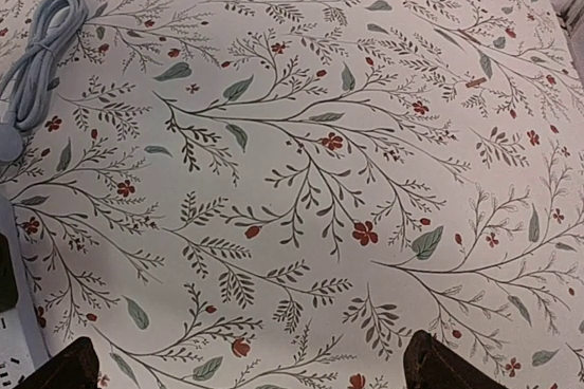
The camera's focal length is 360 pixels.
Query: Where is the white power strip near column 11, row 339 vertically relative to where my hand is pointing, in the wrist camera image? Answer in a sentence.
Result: In end-effector coordinates, the vertical delta from the gripper's pointing axis to the white power strip near column 11, row 339 is 3.8 inches down.
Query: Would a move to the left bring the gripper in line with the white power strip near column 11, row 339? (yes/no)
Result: yes
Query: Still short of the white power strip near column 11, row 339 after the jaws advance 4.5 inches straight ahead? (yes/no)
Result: no
